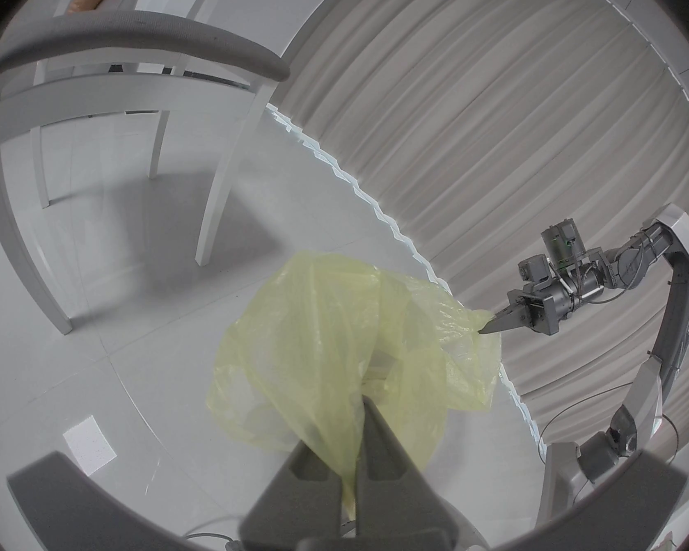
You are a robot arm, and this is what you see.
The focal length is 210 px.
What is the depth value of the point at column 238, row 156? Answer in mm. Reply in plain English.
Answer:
The point at column 238, row 156 is at a depth of 296 millimetres.
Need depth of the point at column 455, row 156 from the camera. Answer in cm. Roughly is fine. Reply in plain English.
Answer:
The camera sees the point at column 455, row 156 at a depth of 109 centimetres.
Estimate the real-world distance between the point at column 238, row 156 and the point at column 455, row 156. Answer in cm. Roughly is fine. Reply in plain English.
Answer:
The distance from the point at column 238, row 156 to the point at column 455, row 156 is 127 centimetres.
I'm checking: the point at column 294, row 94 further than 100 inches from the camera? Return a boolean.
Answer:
false
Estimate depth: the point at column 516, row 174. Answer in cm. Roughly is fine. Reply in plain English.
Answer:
The distance from the camera to the point at column 516, row 174 is 94 centimetres.
